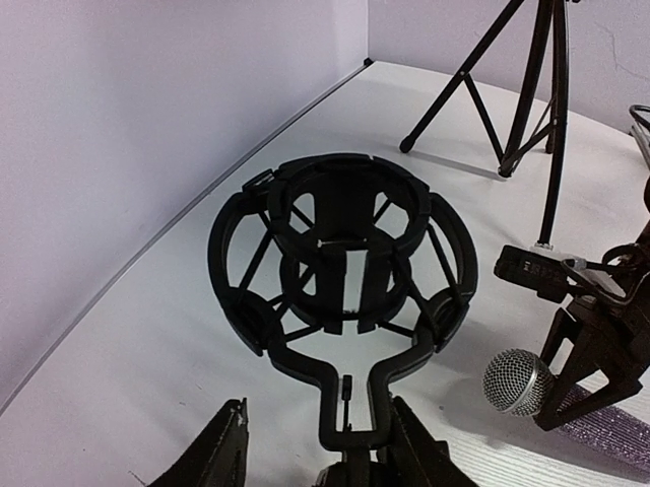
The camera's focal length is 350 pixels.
Q: Please report the distance between the lens and the spot at pixel x=101, y=112. Give it in millimeters.
A: 309 millimeters.
Q: Please report the distance between the lens and the spot at pixel x=375, y=168. Give it in millimeters.
A: 144 millimeters.
Q: Please report the distance between the lens and the spot at pixel x=150, y=249. Give it in millimeters.
A: 406 millimeters.
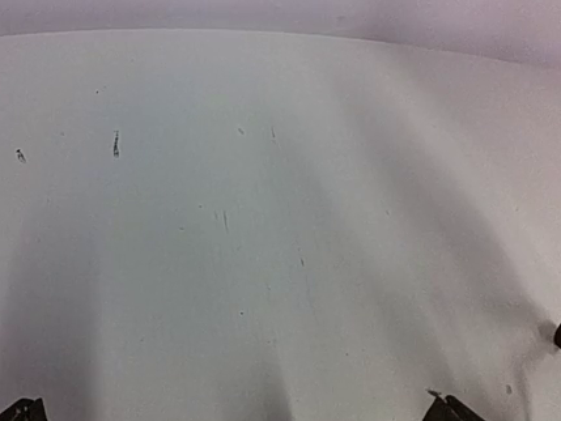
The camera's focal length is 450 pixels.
Q: Please report the distance between the lens and the spot at pixel x=37, y=192. Give it in millimeters.
A: 229 millimeters.
Q: Please report the distance between the lens and the spot at pixel x=402, y=216. Give it in millimeters.
A: 262 millimeters.
Q: Please report the distance between the lens and the spot at pixel x=122, y=181. Give it in millimeters.
A: 246 millimeters.
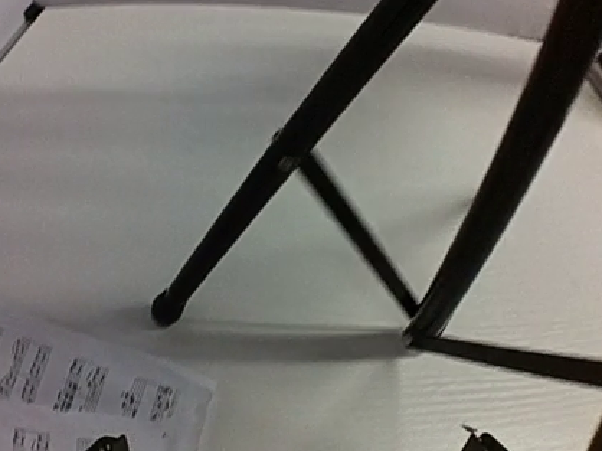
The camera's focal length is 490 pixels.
Q: Please report the distance between the lens and the spot at pixel x=578, y=141. Give it in millimeters.
A: 444 millimeters.
Q: Please report the distance between the lens and the spot at pixel x=395, y=280. Give it in millimeters.
A: 262 millimeters.
Q: Please report the distance between the lens and the spot at pixel x=30, y=450. Give it in millimeters.
A: 232 millimeters.
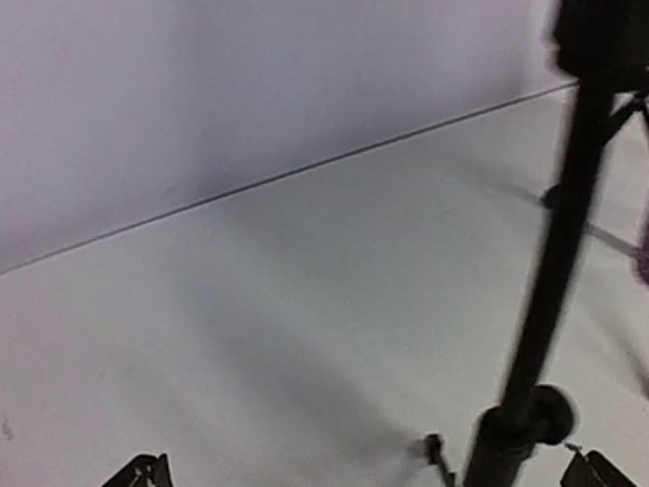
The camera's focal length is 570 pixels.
Q: Please report the distance between the lens and the spot at pixel x=186, y=358. Give it in millimeters.
A: 412 millimeters.
Q: Please report the distance between the lens and the spot at pixel x=597, y=223. Give it in millimeters.
A: 540 millimeters.
Q: Please report the distance between the lens and the spot at pixel x=289, y=2. Give it in millimeters.
A: 556 millimeters.
